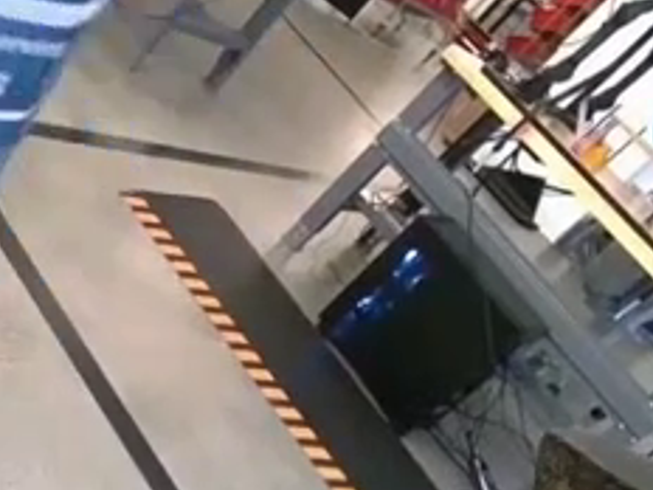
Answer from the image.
how about the spot at pixel (513,291), is it farther than 4.1 metres from the camera
True or false?
False
how about the spot at pixel (102,316), is it farther than 1.4 metres from the camera
True or false?
True
how about the spot at pixel (63,190), is it farther than 3 metres from the camera
True or false?
False
how about the spot at pixel (150,373), is it farther than 5 metres from the camera
True or false?
False
how about the spot at pixel (187,195), is it farther than 1 metre from the camera
True or false?
True
how about the spot at pixel (246,319), is it farther than 6 metres from the camera
True or false?
False
Less than 4 metres between the lens and the spot at pixel (147,128)? True or false?
True
